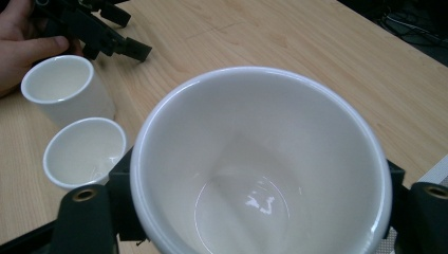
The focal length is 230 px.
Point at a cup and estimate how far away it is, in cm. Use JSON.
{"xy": [261, 163], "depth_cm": 11.2}
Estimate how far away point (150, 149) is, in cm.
7.5
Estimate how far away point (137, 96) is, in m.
0.297
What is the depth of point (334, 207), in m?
0.080
